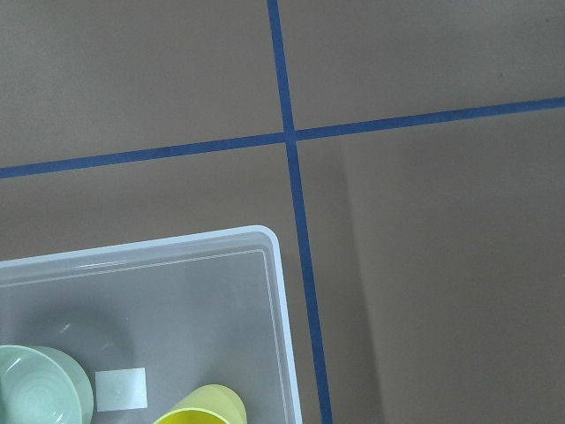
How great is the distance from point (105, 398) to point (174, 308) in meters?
0.099

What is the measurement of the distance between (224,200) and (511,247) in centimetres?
26.4

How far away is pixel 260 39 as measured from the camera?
391 mm

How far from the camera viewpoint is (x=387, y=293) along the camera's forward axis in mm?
369

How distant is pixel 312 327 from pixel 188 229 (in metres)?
0.143

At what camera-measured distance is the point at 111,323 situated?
36.9 centimetres

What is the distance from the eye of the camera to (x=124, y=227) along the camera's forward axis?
0.377m

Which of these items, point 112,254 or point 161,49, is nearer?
point 112,254

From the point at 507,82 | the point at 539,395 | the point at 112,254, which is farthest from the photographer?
the point at 507,82

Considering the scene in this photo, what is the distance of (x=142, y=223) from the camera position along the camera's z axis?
37.7cm

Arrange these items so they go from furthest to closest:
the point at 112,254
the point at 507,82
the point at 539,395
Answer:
1. the point at 507,82
2. the point at 539,395
3. the point at 112,254

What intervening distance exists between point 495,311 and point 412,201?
122mm

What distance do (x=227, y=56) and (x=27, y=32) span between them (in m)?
0.196

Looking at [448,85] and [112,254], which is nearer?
[112,254]

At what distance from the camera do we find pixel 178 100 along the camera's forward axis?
38.7 centimetres

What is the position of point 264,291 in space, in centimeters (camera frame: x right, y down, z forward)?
(-1.7, 7.0, 36.9)

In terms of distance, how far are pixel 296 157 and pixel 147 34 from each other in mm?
186

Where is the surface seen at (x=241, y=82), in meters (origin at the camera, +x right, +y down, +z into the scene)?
(-0.039, -0.124, 0.388)

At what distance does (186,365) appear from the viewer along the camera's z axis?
365mm

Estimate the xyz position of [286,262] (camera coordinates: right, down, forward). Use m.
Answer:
(0.003, 0.044, 0.372)

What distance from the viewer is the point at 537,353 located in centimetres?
36.3

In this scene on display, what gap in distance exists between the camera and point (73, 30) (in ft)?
1.293

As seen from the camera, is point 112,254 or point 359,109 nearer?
point 112,254
